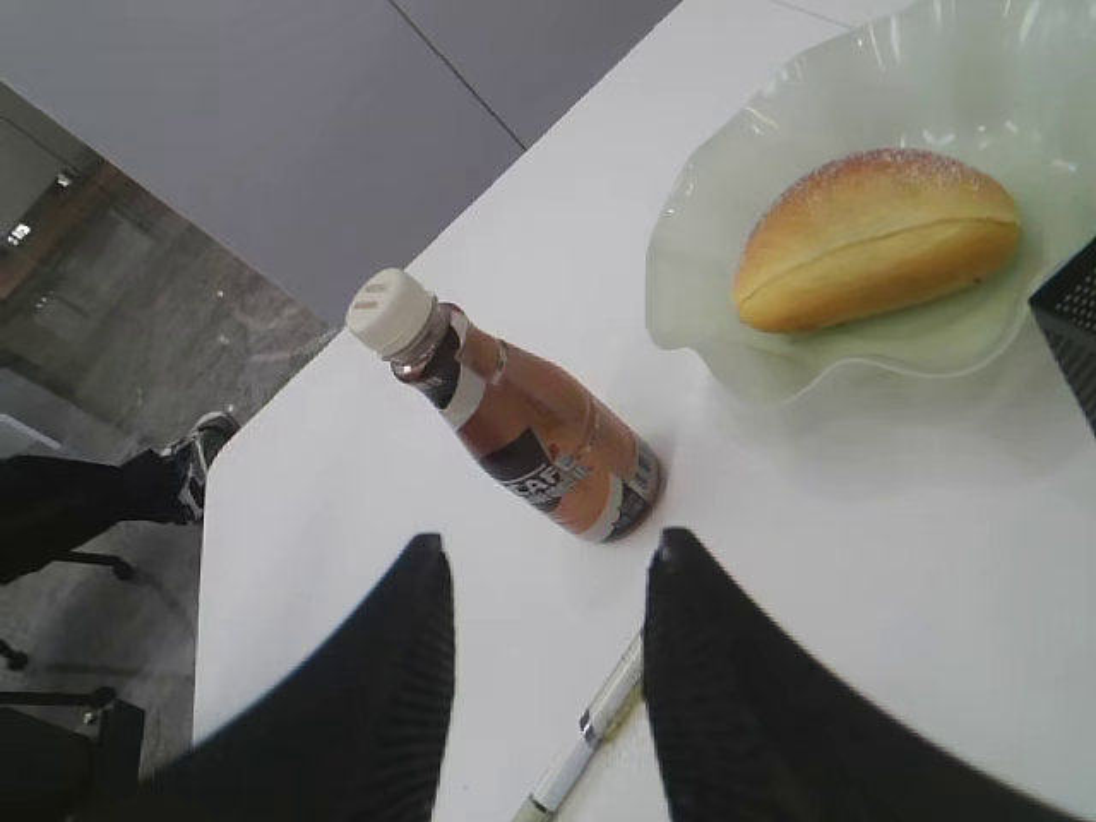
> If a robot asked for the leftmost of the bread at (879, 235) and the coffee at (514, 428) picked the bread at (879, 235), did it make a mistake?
yes
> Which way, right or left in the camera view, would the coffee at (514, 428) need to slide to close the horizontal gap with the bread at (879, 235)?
right
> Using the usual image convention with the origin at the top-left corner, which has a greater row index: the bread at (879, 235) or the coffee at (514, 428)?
the coffee
